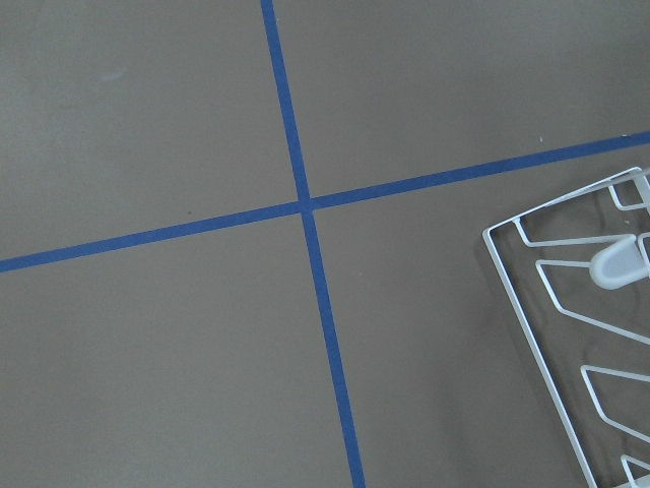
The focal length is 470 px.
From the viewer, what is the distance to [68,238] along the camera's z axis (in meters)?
0.405

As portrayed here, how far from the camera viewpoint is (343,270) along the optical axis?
391 mm

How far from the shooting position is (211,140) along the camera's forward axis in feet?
1.319

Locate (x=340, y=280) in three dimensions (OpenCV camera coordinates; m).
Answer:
(0.013, 0.028, 0.390)

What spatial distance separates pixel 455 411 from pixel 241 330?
18.7 cm

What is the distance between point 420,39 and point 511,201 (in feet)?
0.510

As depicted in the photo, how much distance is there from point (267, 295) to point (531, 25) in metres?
0.314

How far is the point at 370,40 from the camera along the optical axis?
398 mm

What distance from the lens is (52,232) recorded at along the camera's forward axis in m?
0.406

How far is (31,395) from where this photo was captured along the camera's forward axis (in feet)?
1.312

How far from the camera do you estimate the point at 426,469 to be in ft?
1.249

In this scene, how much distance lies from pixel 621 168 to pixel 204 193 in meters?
0.344

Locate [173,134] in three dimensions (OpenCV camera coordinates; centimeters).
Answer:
(-13.0, -9.5, 40.4)

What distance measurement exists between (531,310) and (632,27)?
0.248 meters

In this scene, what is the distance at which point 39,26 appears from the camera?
0.415 m

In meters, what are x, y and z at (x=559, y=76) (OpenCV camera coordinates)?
(0.193, -0.140, 0.389)

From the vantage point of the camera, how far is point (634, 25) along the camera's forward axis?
38.7cm

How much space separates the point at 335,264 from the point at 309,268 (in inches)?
0.87
